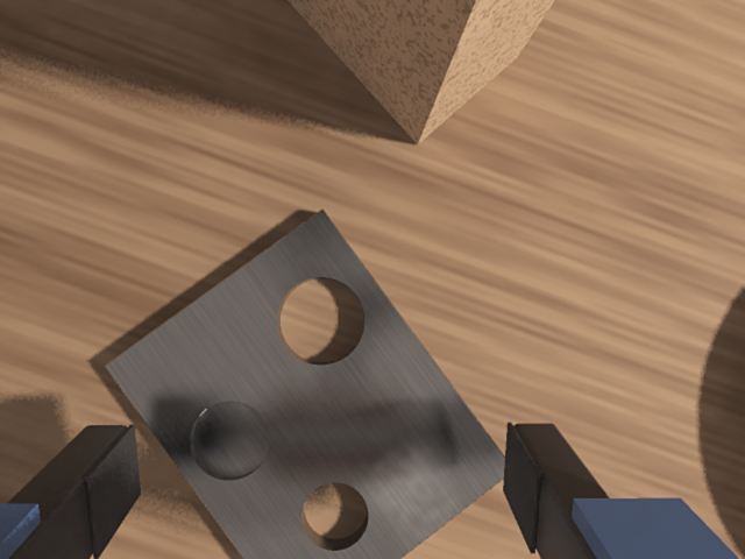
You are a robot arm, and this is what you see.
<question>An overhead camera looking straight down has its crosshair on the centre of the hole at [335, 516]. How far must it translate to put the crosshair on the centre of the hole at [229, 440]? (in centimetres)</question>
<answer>4 centimeters</answer>
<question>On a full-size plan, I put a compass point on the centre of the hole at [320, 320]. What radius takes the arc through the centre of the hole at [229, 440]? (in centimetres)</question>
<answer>5 centimeters</answer>
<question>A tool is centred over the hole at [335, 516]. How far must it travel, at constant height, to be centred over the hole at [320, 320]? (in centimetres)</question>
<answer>7 centimeters</answer>
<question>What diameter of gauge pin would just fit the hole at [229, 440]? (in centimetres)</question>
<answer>3 centimeters</answer>
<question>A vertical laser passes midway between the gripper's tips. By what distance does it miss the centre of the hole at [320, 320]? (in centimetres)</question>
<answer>4 centimeters</answer>
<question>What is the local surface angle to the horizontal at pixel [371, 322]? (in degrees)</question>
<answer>0°</answer>
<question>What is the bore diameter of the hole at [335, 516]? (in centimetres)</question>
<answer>2 centimeters</answer>
